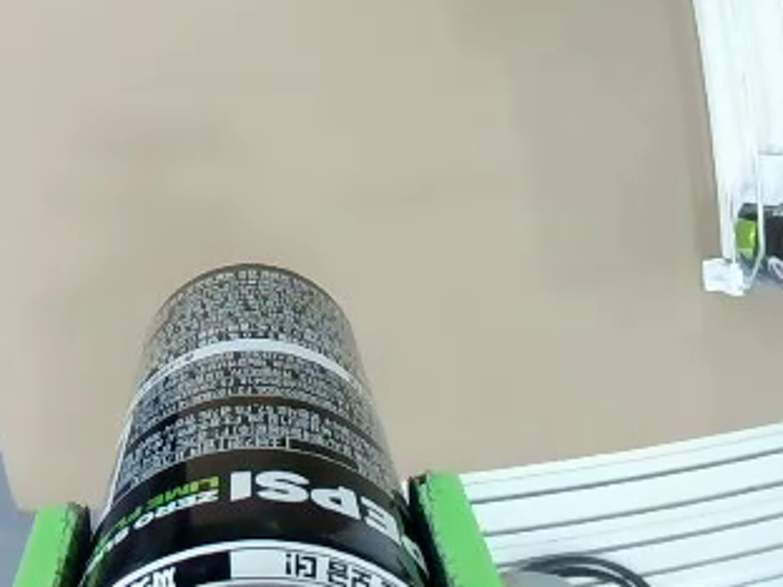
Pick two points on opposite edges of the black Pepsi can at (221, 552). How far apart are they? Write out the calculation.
True span ~ 4.8 cm
Opposite edges: (83, 570), (406, 530)
Span in the image = sqrt((406 - 83)**2 + (570 - 530)**2) = 325 px
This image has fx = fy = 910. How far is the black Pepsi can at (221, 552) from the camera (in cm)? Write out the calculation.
Depth = focal length * true span / span in the image = 910 * 4.8 / 325 = 13.4 cm
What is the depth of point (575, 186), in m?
0.528
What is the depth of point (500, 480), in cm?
70.1
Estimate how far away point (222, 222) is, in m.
0.558
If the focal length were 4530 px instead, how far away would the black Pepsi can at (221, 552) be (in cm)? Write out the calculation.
Depth = focal length * true span / span in the image = 4530 * 4.8 / 325 = 66.9 cm
